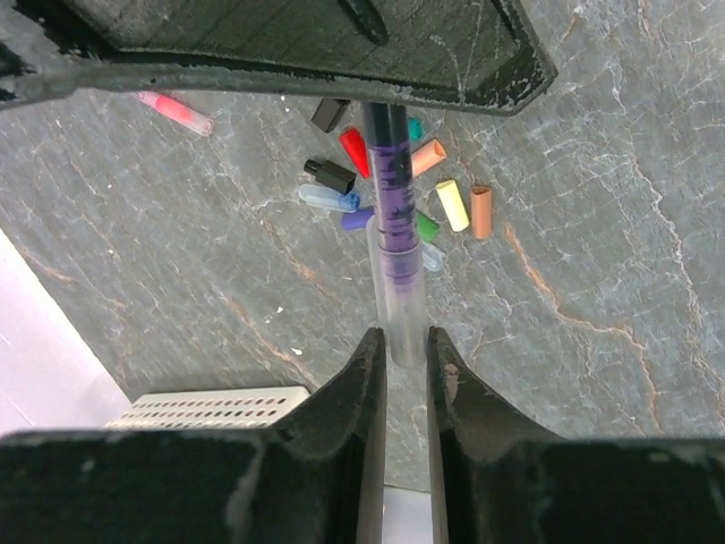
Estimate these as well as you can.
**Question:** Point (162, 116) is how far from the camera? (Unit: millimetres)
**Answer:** roughly 370 millimetres

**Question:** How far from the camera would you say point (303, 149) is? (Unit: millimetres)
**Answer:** roughly 333 millimetres

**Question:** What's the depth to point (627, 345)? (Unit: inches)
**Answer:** roughly 12.0 inches

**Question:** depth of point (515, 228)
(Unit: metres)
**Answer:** roughly 0.295 metres

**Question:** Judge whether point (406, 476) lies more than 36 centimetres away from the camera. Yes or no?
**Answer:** yes

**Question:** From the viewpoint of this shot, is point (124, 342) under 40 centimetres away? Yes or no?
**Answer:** no

